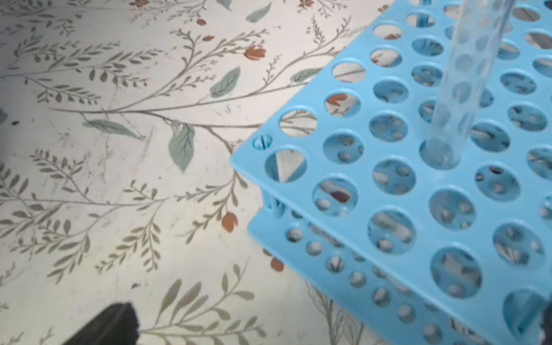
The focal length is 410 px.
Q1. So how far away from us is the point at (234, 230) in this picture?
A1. Approx. 22.0 cm.

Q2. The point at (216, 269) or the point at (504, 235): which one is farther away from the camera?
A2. The point at (216, 269).

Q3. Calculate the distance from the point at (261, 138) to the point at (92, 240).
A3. Approx. 10.6 cm.

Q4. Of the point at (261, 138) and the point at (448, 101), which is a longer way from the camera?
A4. The point at (261, 138).

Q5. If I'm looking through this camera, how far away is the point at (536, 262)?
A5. Approx. 13.1 cm.

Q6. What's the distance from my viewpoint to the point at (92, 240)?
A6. Approx. 22.8 cm.

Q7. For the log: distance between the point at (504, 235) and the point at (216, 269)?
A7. Approx. 12.8 cm.

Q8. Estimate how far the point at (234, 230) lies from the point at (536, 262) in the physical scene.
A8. Approx. 13.7 cm.

